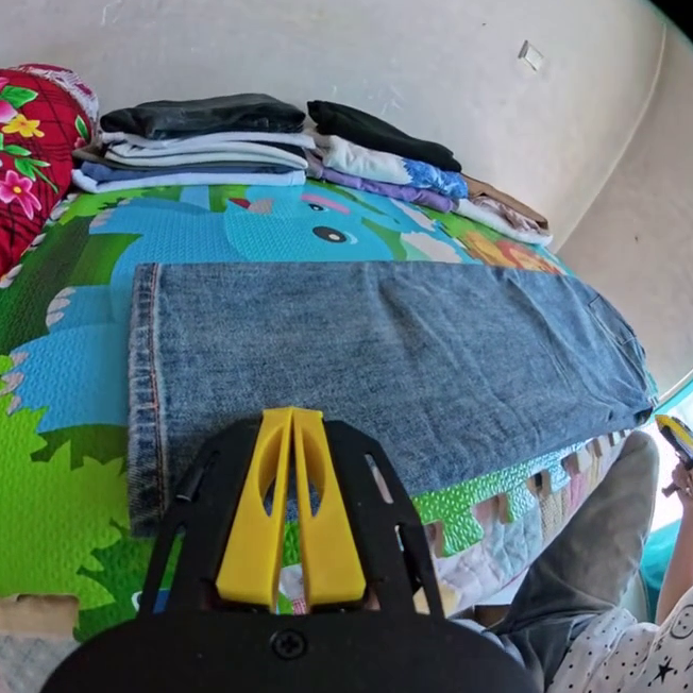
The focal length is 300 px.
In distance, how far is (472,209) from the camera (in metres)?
0.925

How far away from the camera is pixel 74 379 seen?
0.170 meters

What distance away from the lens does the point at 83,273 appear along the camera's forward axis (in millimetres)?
249

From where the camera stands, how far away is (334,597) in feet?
0.167

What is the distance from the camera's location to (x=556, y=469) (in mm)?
312

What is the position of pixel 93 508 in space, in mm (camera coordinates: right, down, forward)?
(-157, 95, 122)

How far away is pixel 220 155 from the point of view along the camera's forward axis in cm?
49.0

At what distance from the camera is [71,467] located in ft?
0.429

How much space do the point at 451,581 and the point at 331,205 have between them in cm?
64.3

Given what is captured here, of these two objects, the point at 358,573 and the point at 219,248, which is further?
the point at 219,248

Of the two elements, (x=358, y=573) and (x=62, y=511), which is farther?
(x=62, y=511)

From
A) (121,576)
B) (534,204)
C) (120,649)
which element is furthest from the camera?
(534,204)

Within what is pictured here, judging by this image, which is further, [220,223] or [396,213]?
[396,213]

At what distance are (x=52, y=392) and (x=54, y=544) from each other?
11.6cm

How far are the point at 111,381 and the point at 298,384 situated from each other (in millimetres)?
151

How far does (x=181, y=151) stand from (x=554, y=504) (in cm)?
81.4

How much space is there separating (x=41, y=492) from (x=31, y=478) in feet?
0.046

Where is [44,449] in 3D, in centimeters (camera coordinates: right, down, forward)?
(-20.6, 6.0, 12.7)

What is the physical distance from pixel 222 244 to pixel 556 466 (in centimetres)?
51.8

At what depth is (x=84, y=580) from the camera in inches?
3.63

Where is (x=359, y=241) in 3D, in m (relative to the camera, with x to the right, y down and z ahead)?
(0.026, -0.178, 0.503)

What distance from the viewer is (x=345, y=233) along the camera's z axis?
0.513m

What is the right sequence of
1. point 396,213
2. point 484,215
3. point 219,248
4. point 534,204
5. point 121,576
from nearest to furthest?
point 121,576, point 219,248, point 396,213, point 484,215, point 534,204
